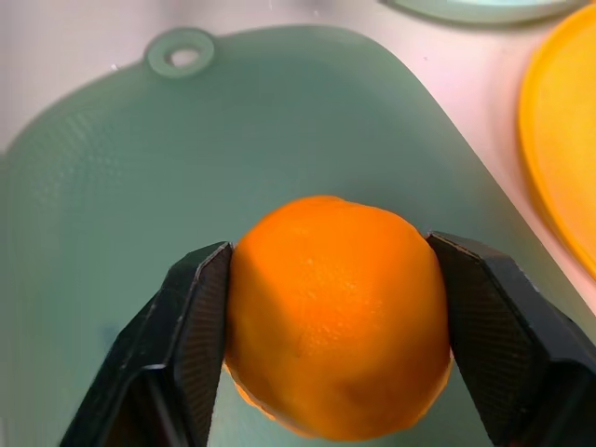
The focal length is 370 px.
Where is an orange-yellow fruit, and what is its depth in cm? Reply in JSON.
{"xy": [338, 346], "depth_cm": 7.2}
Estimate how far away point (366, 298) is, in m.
0.074
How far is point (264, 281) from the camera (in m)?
0.080
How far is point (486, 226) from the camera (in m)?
0.156
